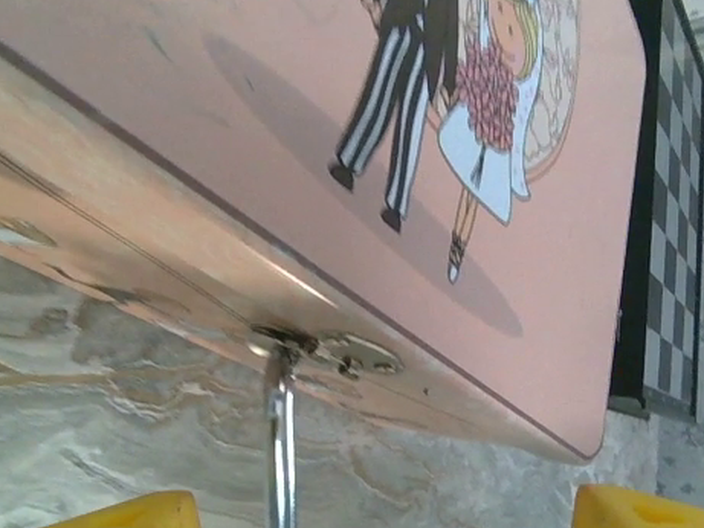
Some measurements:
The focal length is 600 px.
Input: What's the z-distance of the spot at (561, 103) from the camera?
Output: 0.177 metres
Input: Estimate how far from the lens the spot at (341, 32) is.
Output: 0.103 metres
Input: What's the distance to the spot at (683, 238) from the camera position?
Output: 0.504 metres
Input: does the spot at (98, 23) sit closer to the lens than the spot at (503, 437) does
Output: yes
